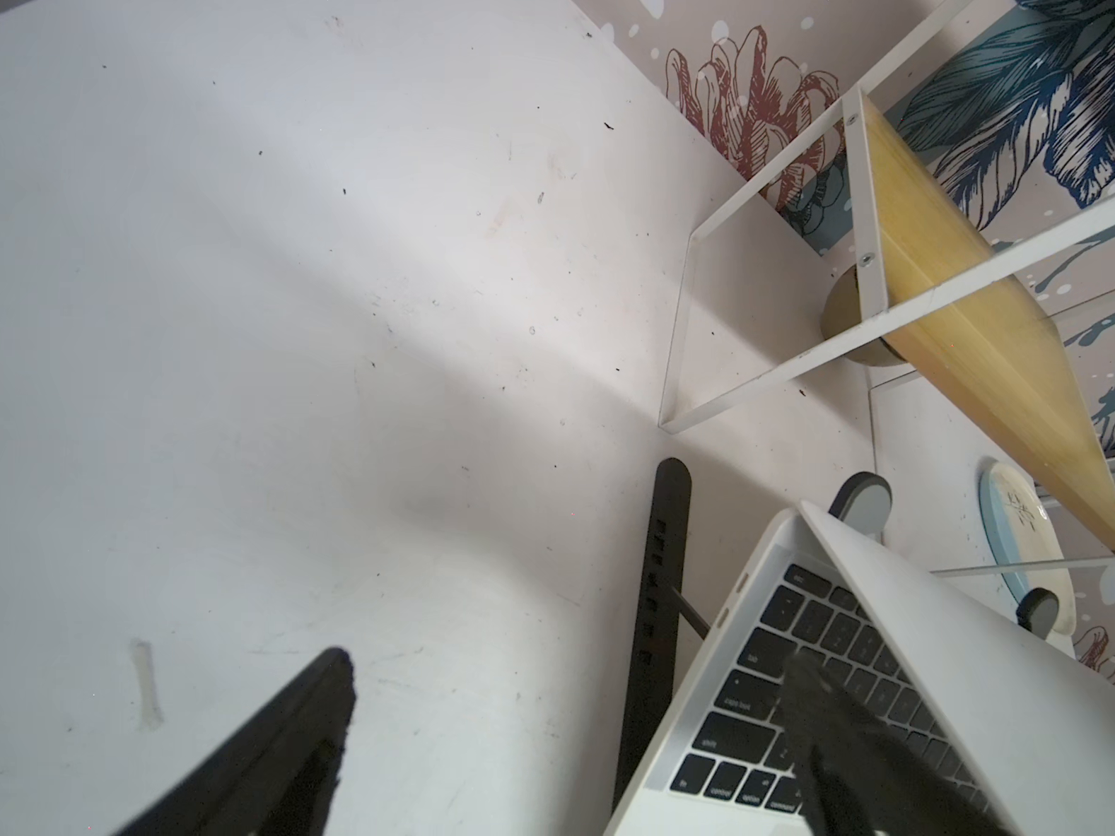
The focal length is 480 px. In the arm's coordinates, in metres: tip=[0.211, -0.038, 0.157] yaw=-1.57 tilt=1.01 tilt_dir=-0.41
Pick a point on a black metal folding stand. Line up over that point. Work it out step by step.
Black metal folding stand: pixel (652, 613)
Where the gripper would land: (389, 649)
Offset right in the picture ≈ 0.146 m
Offset up in the picture ≈ 0.016 m
Picture right, in the arm's axes = (cos(yaw), sin(yaw)) = (cos(-1.57), sin(-1.57)) = (0.001, -1.000)
Picture up, in the arm's axes = (-sin(yaw), cos(yaw)) = (1.000, 0.001)
Move = offset right × picture right + offset up × picture up = 0.146 × (0.001, -1.000) + 0.016 × (1.000, 0.001) = (0.016, -0.146) m
Target = tip + move = (0.211, -0.038) + (0.016, -0.146) = (0.227, -0.184) m
Distance to move = √(0.016² + (-0.146)²) = 0.147 m
Lined up before the move (within 0.02 m)? 0.147 ≥ 0.02, so no
